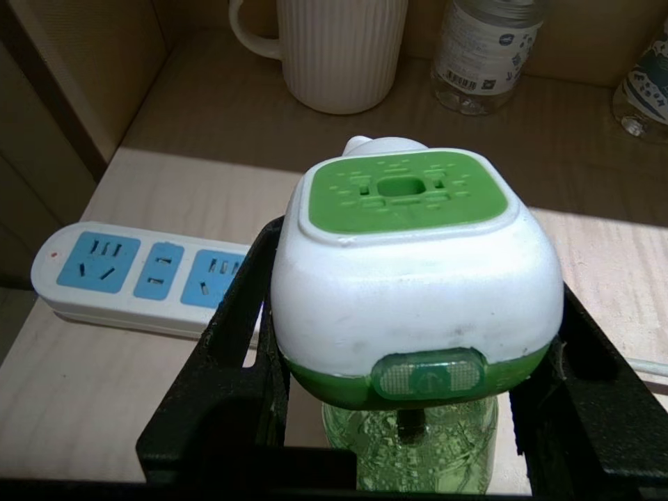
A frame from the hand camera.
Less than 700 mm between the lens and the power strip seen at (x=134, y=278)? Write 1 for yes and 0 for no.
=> 1
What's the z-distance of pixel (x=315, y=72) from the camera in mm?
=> 339
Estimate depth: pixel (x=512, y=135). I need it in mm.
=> 367
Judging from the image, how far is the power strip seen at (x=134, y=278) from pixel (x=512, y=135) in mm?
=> 307
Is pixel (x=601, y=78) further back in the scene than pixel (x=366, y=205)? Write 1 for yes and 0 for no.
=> 1
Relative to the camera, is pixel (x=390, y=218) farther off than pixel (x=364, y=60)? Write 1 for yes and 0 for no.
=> 0
